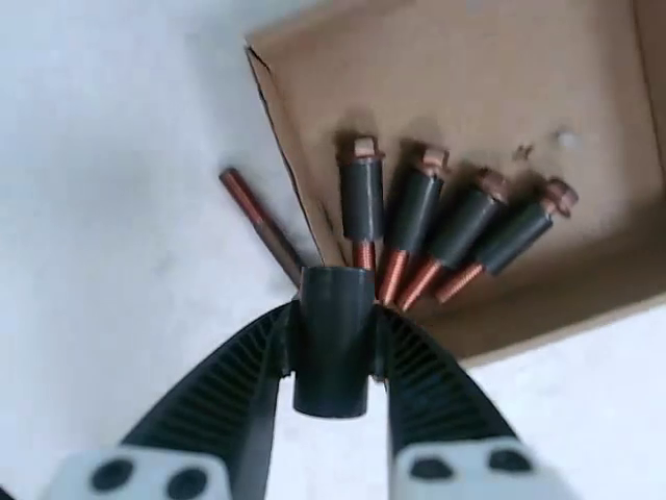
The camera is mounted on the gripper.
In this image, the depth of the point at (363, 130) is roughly 219 mm.
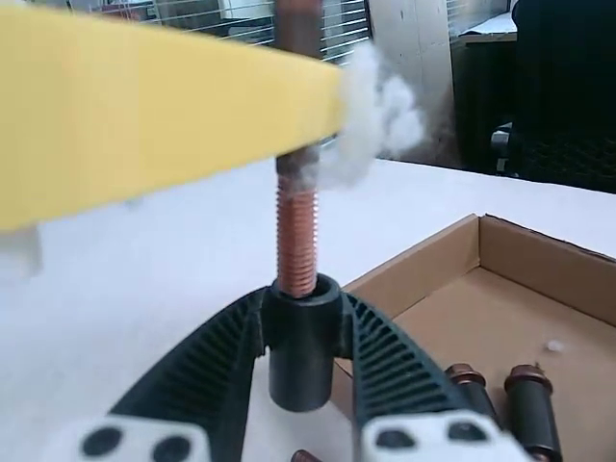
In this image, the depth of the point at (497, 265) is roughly 325 mm.
